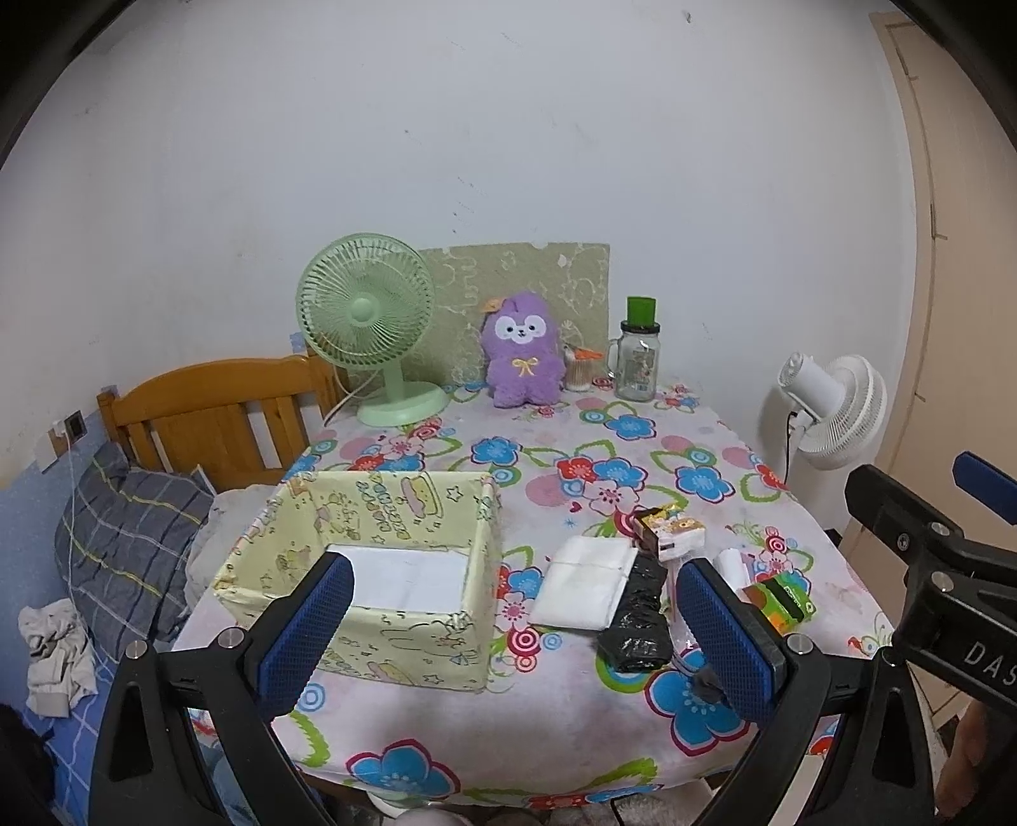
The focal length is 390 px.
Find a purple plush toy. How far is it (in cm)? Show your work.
Location: (520, 333)
Opposite edges: (488, 355), (558, 344)
Size in the image = √((558 − 488)² + (355 − 344)²) = 71 px
Actual size ≈ 12.7 cm
Distance = focal length × actual size / size in the image = 390 × 12.7 / 71 = 69.8 cm
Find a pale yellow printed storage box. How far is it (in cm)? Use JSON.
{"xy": [421, 511], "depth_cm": 34.0}
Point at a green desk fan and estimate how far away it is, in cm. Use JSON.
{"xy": [365, 293], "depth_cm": 49.9}
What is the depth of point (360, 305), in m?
0.50
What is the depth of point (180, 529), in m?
0.65
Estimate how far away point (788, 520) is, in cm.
37.2
